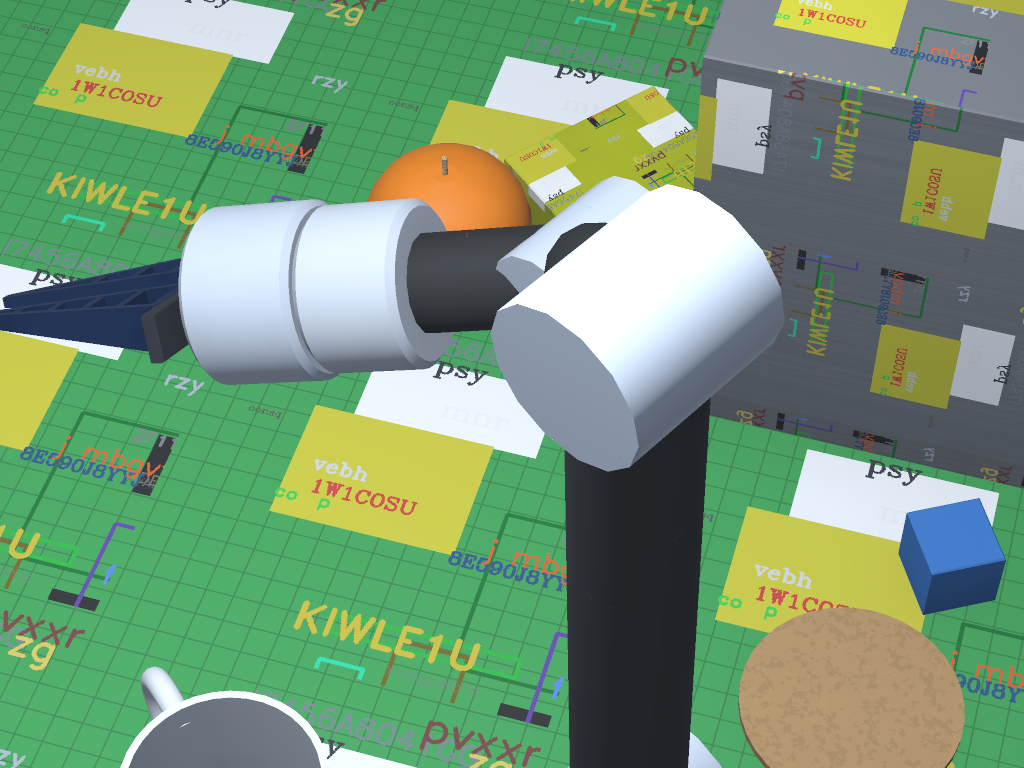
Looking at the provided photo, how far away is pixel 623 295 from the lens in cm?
59.4

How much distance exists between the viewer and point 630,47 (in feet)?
4.04

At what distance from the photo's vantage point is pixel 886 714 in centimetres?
98.5

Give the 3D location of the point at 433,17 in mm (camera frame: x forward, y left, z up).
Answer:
(1248, 41, 193)

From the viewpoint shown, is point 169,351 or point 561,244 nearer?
point 561,244

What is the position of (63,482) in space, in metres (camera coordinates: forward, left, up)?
(1.067, 0.202, -0.044)

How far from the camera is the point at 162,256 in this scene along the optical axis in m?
1.15

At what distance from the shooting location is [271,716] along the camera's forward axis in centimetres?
91.0

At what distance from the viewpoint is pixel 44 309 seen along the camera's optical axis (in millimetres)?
988

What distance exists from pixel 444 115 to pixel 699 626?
0.33m

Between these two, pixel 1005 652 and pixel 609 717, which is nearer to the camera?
pixel 609 717

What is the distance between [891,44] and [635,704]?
31.3 cm

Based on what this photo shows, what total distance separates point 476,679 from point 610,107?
0.31m

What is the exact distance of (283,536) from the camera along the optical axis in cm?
104.8

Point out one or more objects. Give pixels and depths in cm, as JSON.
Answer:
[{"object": "block", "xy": [951, 556], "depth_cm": 99.8}]

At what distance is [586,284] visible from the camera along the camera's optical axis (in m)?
0.60

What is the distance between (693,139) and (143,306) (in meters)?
0.33
